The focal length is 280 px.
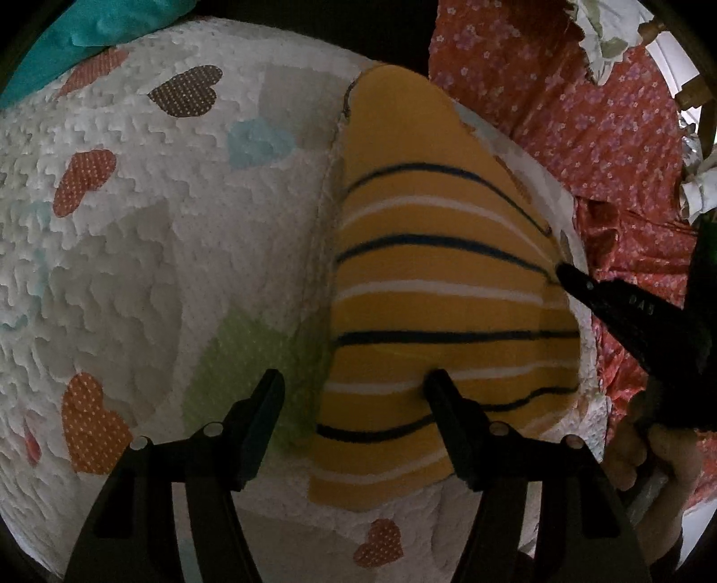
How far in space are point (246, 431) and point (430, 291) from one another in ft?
0.293

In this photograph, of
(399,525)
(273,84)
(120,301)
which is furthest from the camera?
(273,84)

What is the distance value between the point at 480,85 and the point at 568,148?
0.219 m

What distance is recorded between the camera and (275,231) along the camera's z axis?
6.44 inches

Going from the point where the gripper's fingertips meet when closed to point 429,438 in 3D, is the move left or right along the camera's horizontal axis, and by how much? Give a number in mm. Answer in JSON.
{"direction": "right", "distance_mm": 33}

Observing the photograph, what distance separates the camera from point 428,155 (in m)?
0.130

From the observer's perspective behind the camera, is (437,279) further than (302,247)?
No

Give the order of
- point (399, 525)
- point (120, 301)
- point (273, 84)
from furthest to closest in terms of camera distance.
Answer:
1. point (273, 84)
2. point (399, 525)
3. point (120, 301)

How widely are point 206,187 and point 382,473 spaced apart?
19.4cm

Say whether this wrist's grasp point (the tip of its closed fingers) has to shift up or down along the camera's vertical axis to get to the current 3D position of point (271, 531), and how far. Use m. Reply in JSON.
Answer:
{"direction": "down", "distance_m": 0.100}

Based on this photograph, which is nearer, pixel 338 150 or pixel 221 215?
pixel 221 215

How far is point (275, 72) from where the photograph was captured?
19.5 cm

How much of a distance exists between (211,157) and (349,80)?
186 mm

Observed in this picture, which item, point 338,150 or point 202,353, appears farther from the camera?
point 338,150

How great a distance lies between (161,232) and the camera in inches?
5.26

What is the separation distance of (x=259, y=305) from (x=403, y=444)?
4.14 inches

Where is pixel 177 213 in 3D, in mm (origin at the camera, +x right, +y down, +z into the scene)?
(-112, -55, 140)

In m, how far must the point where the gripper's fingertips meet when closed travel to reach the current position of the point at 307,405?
0.039

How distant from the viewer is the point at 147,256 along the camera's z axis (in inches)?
5.00

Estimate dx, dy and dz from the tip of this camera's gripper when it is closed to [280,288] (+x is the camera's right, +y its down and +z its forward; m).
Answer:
(-0.044, -0.042, 0.026)

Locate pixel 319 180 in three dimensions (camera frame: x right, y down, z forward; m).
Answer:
(-0.027, -0.087, 0.185)

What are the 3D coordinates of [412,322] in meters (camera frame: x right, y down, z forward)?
(0.023, 0.009, 0.113)

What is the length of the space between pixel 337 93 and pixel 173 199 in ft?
0.620

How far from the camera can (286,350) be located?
0.149 meters

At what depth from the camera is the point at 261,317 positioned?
0.148m

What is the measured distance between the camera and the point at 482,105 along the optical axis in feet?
1.105

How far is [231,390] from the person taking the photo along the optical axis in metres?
0.131
